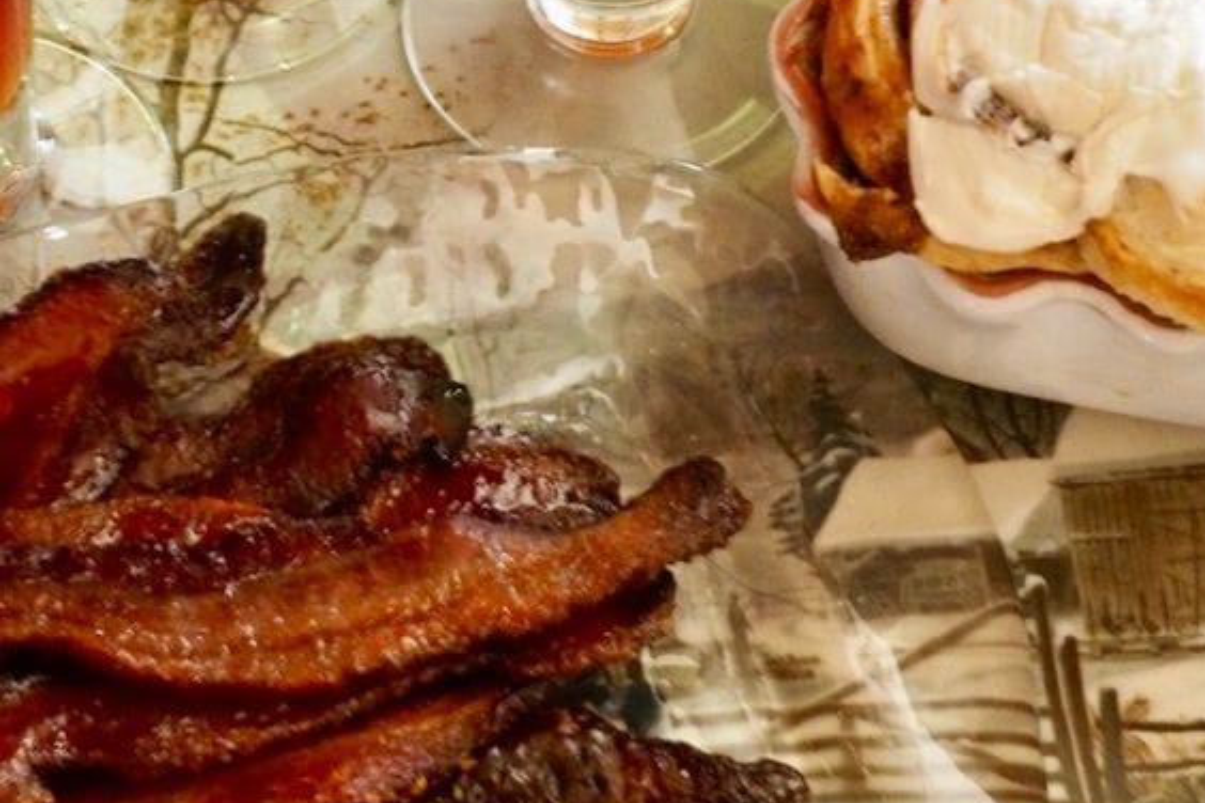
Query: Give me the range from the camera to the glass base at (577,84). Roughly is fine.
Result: 63 cm
